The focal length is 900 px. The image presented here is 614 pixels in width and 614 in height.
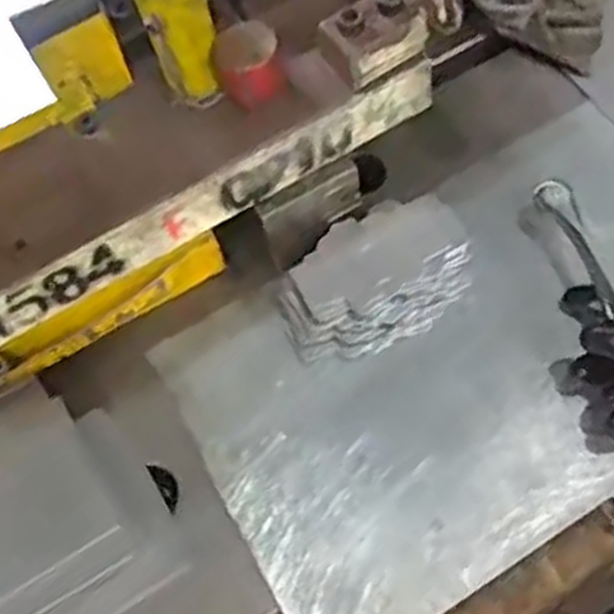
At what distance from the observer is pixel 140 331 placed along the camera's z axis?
2.182 ft

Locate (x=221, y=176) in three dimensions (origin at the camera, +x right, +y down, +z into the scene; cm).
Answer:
(-5.4, -8.4, 57.6)

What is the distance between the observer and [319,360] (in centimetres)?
63.7

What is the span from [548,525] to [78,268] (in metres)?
0.332

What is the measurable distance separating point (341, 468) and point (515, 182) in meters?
0.258

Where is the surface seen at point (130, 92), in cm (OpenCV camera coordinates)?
(-11.7, -14.2, 59.7)

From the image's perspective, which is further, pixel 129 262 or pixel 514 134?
pixel 514 134

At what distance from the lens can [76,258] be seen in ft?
1.828

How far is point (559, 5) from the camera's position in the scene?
728 millimetres

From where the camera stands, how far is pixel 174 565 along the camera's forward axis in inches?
23.32

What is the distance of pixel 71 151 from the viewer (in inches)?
22.90

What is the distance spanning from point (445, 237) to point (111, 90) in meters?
0.247

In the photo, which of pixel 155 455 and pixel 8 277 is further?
pixel 155 455

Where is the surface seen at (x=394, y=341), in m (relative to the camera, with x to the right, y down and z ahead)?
(0.062, 0.024, 0.638)

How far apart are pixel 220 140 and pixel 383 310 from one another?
0.160 meters

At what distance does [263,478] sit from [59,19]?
0.315 meters

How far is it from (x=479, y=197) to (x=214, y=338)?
0.227 meters

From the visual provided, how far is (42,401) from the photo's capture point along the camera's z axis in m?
0.619

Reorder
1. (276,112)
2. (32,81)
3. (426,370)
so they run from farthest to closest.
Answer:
1. (426,370)
2. (276,112)
3. (32,81)

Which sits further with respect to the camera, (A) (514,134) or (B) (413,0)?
(A) (514,134)

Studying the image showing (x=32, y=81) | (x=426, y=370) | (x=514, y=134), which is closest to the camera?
(x=32, y=81)

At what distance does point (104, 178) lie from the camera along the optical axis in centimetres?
57.0

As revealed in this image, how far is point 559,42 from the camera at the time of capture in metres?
0.729
